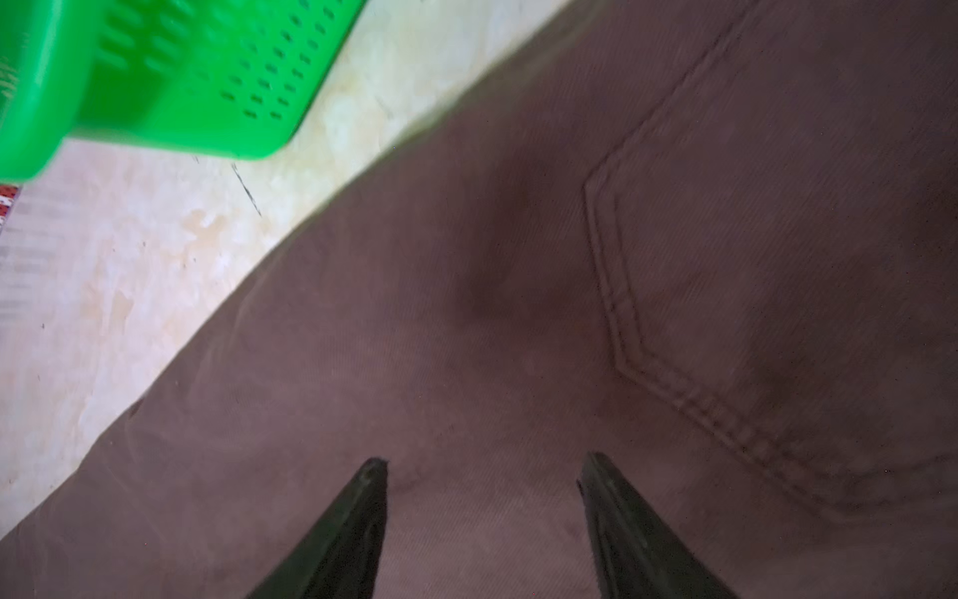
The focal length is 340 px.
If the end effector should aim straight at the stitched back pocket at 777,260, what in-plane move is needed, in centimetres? 9.3 to the right, 5.0 up
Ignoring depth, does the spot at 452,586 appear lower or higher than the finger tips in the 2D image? lower
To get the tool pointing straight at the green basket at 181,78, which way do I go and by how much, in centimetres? 11.7 to the left, 10.0 up
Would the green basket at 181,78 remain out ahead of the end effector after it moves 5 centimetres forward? yes
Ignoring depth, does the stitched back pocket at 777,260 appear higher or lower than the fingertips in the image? higher
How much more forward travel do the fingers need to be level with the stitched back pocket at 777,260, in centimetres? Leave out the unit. 3.7
